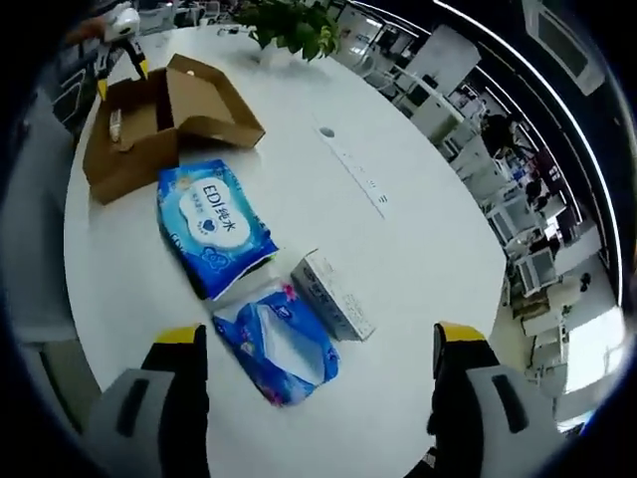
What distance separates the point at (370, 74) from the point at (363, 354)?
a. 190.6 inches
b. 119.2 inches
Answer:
b.
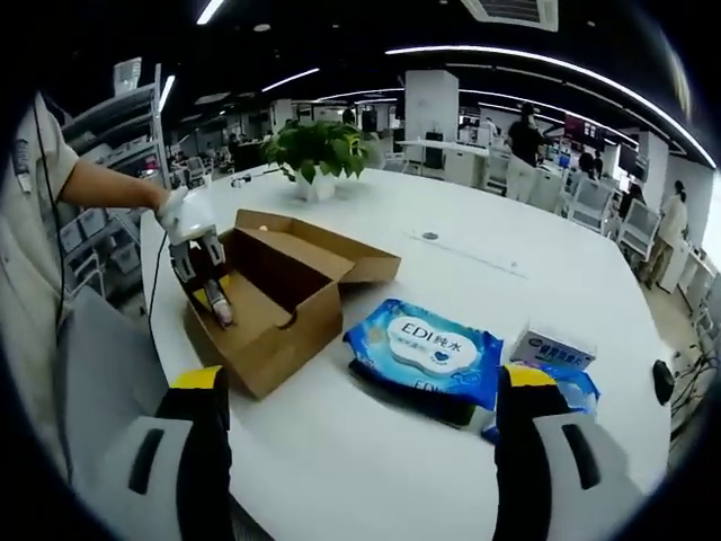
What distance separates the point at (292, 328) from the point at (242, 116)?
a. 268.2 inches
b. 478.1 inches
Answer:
a.
